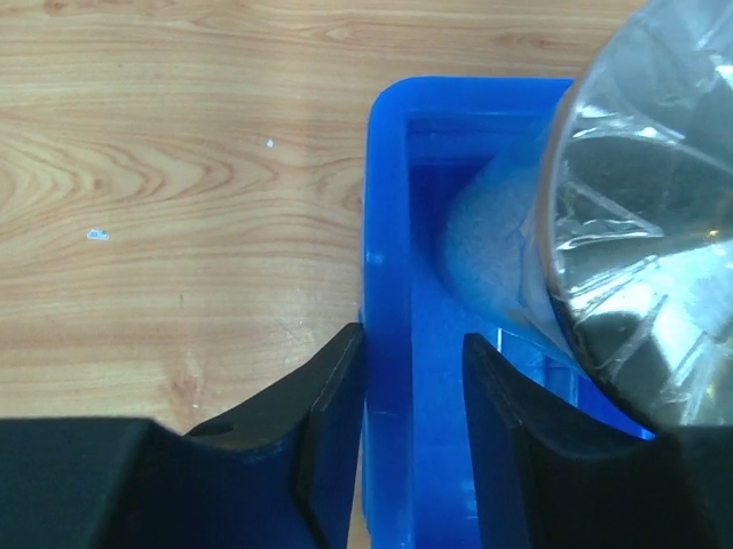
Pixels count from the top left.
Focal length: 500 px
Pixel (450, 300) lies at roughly 216 millimetres from the camera.
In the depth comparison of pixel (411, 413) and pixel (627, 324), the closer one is pixel (627, 324).
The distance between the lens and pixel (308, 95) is 216 millimetres.
